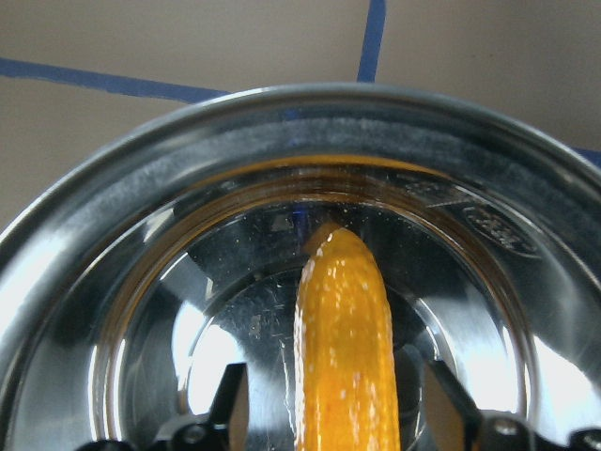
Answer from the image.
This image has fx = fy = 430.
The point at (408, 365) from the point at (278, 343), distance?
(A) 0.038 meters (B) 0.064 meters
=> B
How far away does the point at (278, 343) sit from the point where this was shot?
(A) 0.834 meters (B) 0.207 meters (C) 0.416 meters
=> B
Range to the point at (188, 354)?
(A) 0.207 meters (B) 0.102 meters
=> A
